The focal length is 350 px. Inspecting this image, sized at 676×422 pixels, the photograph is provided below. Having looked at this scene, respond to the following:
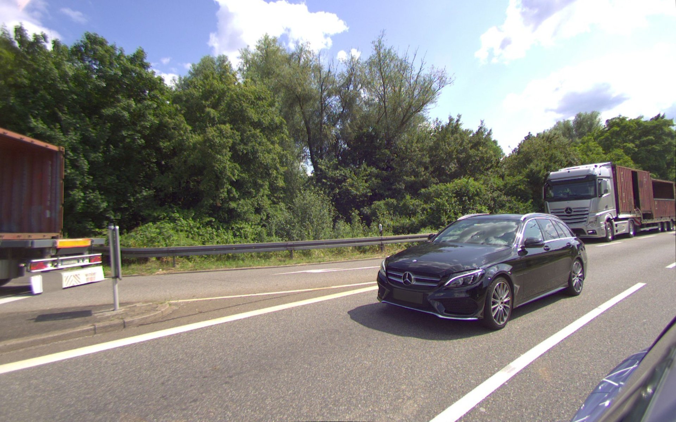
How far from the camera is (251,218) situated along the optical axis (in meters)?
21.0

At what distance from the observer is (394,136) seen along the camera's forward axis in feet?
114

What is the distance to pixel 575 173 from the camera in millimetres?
17655

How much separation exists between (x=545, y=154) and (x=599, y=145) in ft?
62.1

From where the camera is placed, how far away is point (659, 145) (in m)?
43.5

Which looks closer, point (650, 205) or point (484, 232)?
point (484, 232)

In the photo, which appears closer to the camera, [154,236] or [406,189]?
[154,236]

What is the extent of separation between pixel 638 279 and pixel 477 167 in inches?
878

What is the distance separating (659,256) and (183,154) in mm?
21667

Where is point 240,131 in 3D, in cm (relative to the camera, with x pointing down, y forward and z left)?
(-410, 1972, 526)

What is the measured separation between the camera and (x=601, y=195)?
1688 centimetres

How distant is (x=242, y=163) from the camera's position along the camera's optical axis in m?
22.2

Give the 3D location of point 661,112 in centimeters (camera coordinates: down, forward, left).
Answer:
(-1290, 4942, -4643)

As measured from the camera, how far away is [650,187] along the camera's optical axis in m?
21.6

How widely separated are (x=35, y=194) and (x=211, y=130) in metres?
7.70

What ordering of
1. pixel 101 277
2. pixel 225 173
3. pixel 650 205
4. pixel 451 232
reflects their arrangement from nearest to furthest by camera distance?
pixel 451 232
pixel 101 277
pixel 225 173
pixel 650 205

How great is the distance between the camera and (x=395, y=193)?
28234mm

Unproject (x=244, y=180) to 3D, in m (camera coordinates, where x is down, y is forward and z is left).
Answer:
(-1.59, 22.00, 5.59)

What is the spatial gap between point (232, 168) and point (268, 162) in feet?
8.72

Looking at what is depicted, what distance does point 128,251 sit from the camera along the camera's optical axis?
1178cm

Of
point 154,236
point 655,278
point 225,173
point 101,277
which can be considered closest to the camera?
point 655,278

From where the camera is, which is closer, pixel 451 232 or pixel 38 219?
pixel 451 232

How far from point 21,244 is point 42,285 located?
3.20 ft
